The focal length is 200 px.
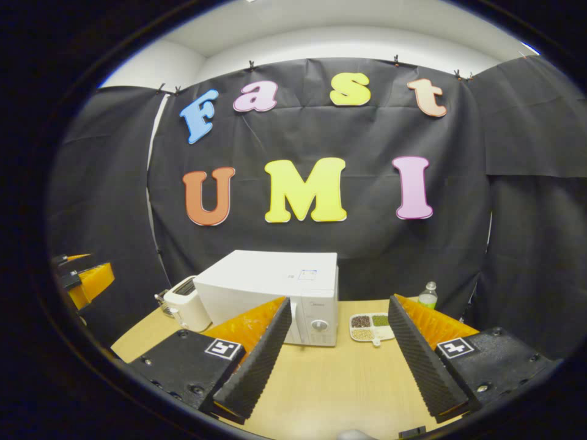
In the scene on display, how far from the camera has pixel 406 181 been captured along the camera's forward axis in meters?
0.732

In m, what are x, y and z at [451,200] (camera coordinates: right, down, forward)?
(0.720, -0.111, 0.679)

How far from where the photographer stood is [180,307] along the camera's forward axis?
0.464 meters

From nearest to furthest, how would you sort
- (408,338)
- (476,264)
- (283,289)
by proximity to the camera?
1. (408,338)
2. (283,289)
3. (476,264)

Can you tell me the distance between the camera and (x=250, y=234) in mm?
910

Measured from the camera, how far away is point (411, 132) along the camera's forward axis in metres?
0.692

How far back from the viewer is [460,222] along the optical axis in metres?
0.675

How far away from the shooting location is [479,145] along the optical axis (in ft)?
1.851

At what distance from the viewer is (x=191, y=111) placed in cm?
86.1

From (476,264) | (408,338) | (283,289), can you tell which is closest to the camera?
(408,338)

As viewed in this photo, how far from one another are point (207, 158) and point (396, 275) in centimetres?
114.6

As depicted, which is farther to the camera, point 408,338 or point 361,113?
point 361,113

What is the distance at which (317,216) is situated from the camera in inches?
33.70

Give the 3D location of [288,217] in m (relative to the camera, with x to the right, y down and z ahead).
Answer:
(-0.024, -0.011, 0.871)

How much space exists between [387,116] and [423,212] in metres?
0.543

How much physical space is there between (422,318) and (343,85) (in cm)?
105.7

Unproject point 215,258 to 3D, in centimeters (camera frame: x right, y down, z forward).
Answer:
(-42.6, 22.7, 97.0)

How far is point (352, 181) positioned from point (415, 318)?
0.776 meters

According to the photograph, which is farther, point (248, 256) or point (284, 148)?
point (284, 148)

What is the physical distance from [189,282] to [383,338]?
70.1 centimetres

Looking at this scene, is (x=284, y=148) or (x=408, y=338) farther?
(x=284, y=148)

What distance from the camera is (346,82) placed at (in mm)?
720

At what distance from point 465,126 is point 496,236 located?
669 millimetres
